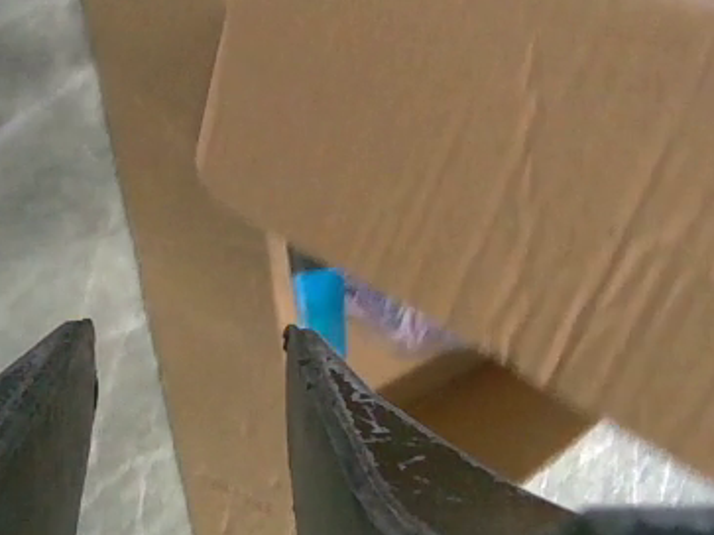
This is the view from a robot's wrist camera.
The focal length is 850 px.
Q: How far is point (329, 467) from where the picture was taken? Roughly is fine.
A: 9 centimetres
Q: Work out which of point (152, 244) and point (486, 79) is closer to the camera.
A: Point (486, 79)
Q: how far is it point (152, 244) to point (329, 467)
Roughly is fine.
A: 15 centimetres
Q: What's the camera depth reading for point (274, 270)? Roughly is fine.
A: 19 centimetres
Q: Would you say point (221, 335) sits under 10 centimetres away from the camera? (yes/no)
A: No
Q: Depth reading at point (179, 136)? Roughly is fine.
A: 20 centimetres
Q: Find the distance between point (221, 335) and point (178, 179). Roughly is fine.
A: 4 centimetres
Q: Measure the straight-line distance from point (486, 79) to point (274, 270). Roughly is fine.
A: 7 centimetres
